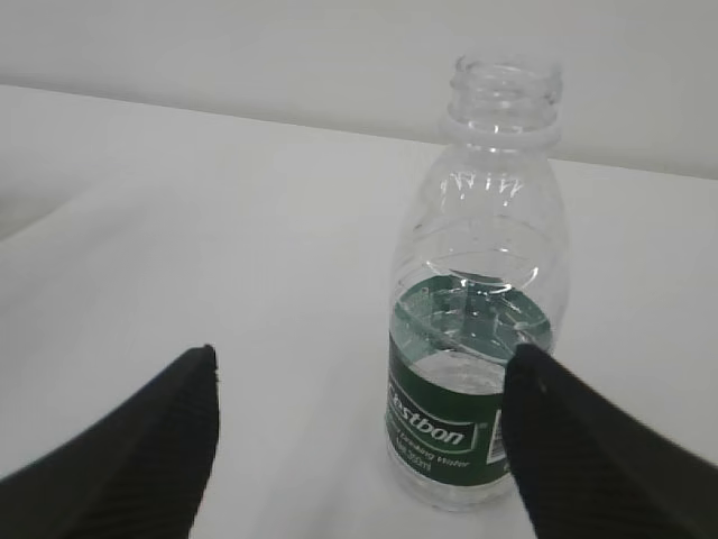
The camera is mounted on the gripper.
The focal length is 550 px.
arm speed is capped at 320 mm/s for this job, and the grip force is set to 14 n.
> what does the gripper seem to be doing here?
reaching in to grasp something
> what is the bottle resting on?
the bottle is standing on a white surface.
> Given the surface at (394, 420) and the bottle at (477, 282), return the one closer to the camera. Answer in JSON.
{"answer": "bottle at (477, 282)"}
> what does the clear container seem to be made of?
clear plastic
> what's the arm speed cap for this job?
320 mm/s
